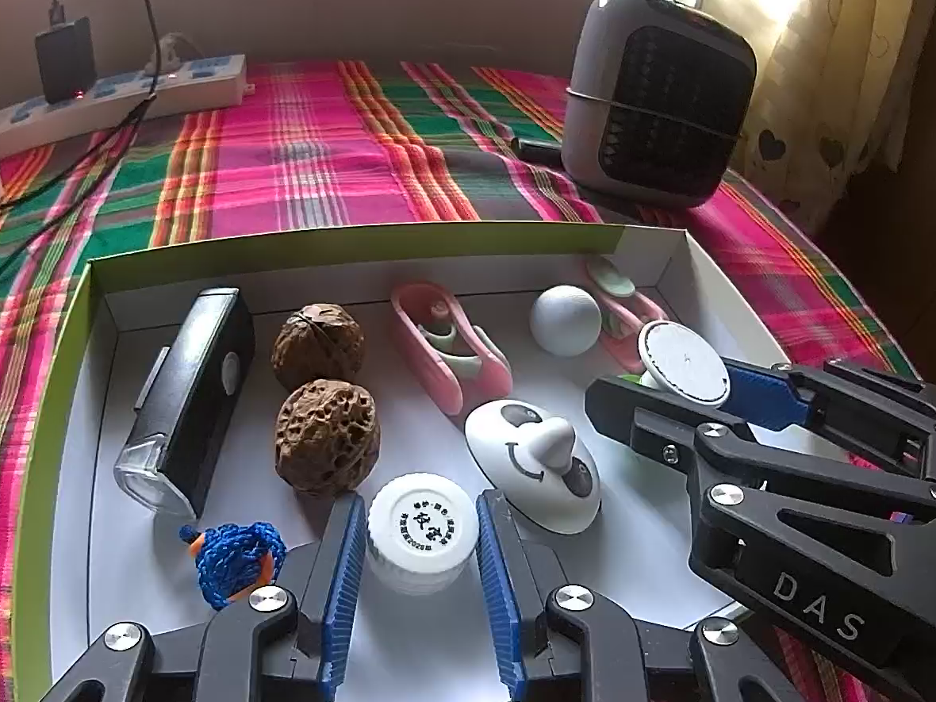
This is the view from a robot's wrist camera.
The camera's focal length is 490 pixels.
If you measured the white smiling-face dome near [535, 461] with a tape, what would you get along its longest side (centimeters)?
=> Around 4.5 centimeters.
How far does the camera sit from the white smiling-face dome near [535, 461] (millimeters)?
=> Around 121 millimeters.
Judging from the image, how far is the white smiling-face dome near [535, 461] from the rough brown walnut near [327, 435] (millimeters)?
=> Around 52 millimeters.
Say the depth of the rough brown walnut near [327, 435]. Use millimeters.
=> Around 116 millimeters.
